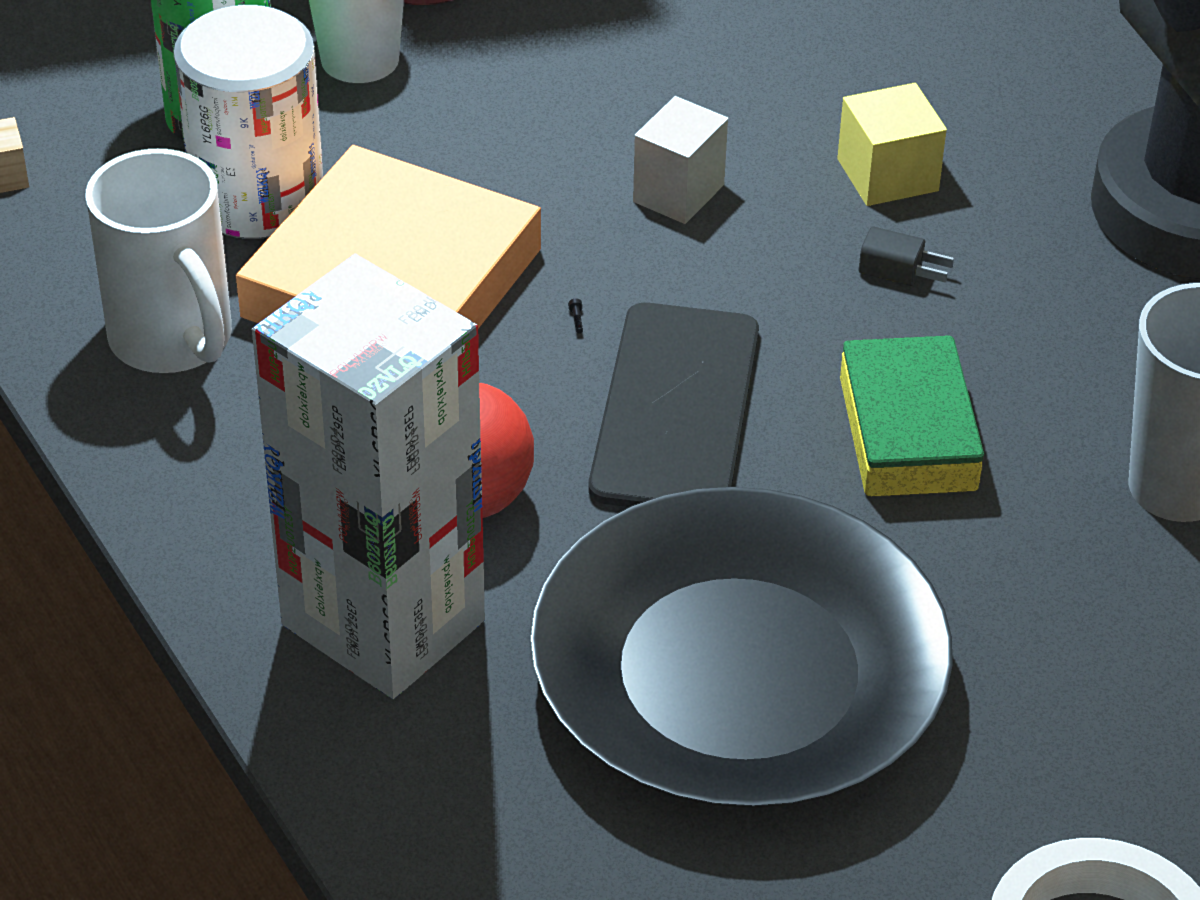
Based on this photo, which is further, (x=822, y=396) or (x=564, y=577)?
(x=822, y=396)

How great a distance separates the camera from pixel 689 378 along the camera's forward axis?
57.27 inches

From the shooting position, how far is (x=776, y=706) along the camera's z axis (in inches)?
51.35

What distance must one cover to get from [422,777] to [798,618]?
201 millimetres

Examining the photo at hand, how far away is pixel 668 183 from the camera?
1543mm

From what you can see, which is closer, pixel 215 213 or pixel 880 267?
pixel 215 213

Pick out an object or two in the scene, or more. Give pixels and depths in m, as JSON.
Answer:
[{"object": "cube", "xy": [891, 144], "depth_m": 1.542}, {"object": "mug", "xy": [160, 266], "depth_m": 1.413}]

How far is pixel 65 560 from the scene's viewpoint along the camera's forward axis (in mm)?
2280

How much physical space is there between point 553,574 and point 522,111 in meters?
0.388

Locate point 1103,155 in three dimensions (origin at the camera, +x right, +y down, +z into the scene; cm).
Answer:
(27.9, -16.3, 154.9)

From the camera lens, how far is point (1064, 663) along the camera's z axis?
4.366ft

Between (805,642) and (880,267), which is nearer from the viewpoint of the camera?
(805,642)

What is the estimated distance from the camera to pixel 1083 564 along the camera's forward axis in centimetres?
137.6

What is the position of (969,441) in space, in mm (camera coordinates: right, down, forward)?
(185, -4, 1398)

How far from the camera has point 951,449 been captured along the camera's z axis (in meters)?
1.394

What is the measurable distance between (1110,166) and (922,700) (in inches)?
15.57

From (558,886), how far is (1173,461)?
14.81 inches

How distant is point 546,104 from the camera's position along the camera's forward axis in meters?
1.629
